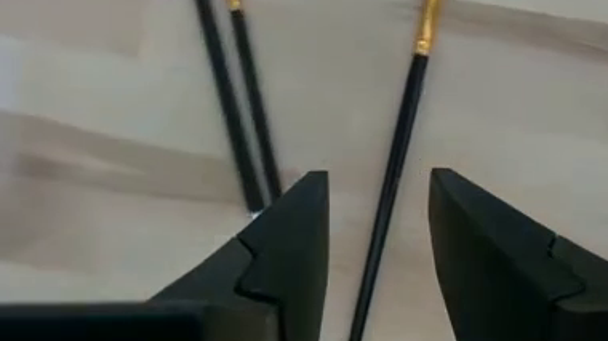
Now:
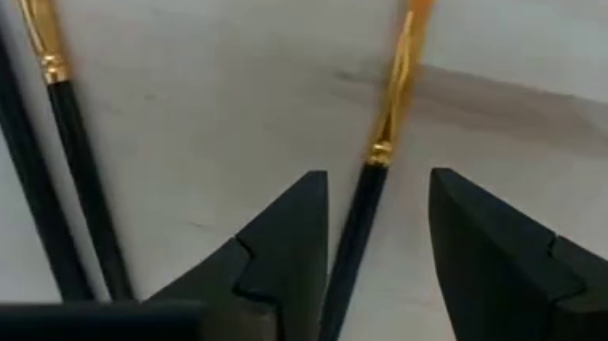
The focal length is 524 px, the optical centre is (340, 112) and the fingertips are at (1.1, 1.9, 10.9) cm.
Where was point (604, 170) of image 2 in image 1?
[568, 62]
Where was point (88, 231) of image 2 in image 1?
[249, 110]
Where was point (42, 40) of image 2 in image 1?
out of view
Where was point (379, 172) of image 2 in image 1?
[423, 59]
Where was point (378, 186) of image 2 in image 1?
[422, 67]
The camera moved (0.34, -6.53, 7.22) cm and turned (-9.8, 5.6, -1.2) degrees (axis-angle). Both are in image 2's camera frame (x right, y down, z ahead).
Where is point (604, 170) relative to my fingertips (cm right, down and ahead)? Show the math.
Match in image 1: (568, 62)
Lens distortion: small
With the camera's turn undone = (568, 62) rotated by (9.8, -5.6, 1.2) degrees = (517, -23)
Disparity in y = -23 - 170 = -193 px
Pixels from centre = -23 - 112 = -135 px
Depth = (focal length * move down - pixels from centre * move ahead) / disparity = (524 * (-6.53) - (-135) * 7.22) / (-193) = (-3421.72 - (-974.7)) / (-193) = -2447.02 / (-193) = 12.7 cm
Right of the camera = (x - centre x) * depth / focal length = (604 - 340) * 12.7 / 524 = 6.4 cm
Down from the camera = (y - centre y) * depth / focal length = (170 - 112) * 12.7 / 524 = 1.4 cm
From the fingertips = (right, down, depth) - fingertips = (6.4, 1.4, 12.7) - (1.1, 1.9, 10.9) = (5.3, -0.5, 1.8) cm
Between the fingers? no
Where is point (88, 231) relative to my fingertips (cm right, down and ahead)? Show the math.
Match in image 1: (249, 110)
Lens distortion: small
With the camera's turn undone = (249, 110) rotated by (9.8, -5.6, 1.2) degrees = (194, 16)
Disparity in y = 16 - 231 = -215 px
Pixels from centre = 16 - 112 = -96 px
Depth = (focal length * move down - pixels from centre * move ahead) / disparity = (524 * (-6.53) - (-96) * 7.22) / (-215) = (-3421.72 - (-693.12)) / (-215) = -2728.6 / (-215) = 12.7 cm
Right of the camera = (x - centre x) * depth / focal length = (88 - 340) * 12.7 / 524 = -6.1 cm
Down from the camera = (y - centre y) * depth / focal length = (231 - 112) * 12.7 / 524 = 2.9 cm
From the fingertips = (right, down, depth) - fingertips = (-6.1, 2.9, 12.7) - (1.1, 1.9, 10.9) = (-7.2, 1.0, 1.8) cm
Between the fingers? no
